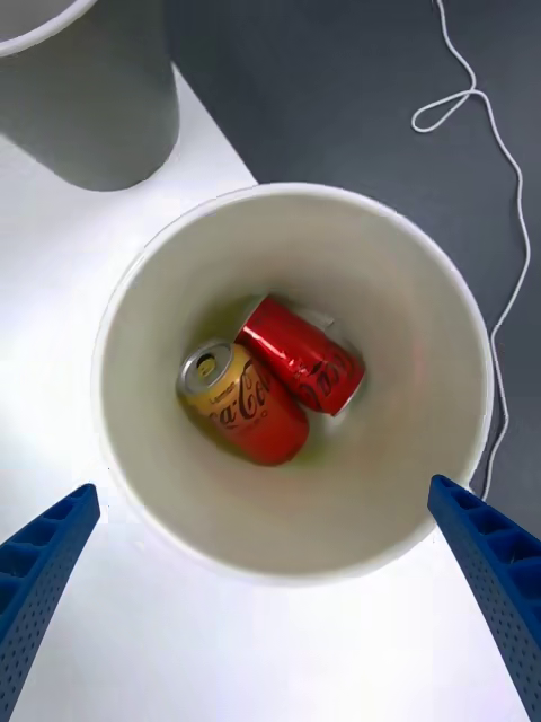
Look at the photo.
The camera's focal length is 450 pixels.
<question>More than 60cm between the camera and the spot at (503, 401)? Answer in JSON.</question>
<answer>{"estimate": false}</answer>
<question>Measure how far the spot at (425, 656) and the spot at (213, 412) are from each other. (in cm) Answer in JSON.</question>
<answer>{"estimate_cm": 34.4}</answer>
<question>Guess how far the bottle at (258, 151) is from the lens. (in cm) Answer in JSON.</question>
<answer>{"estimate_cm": null}</answer>
